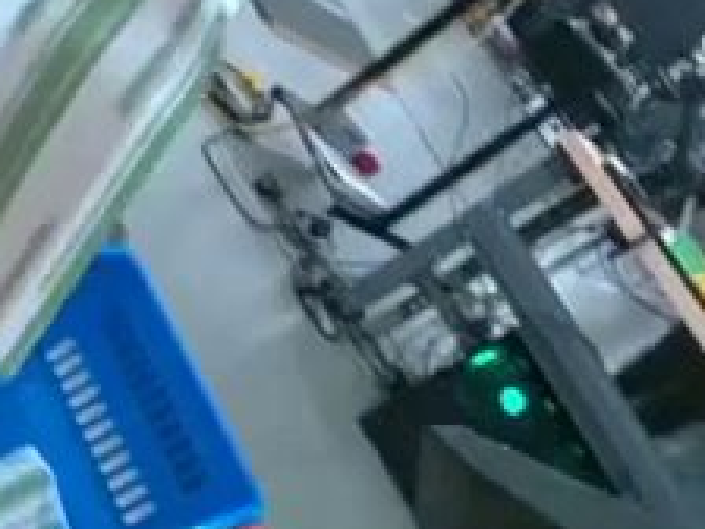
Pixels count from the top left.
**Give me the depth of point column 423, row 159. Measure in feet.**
13.3 ft.

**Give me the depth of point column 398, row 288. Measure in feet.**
10.9 ft.

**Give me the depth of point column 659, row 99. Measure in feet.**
10.9 ft.

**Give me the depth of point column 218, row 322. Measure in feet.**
8.5 ft.

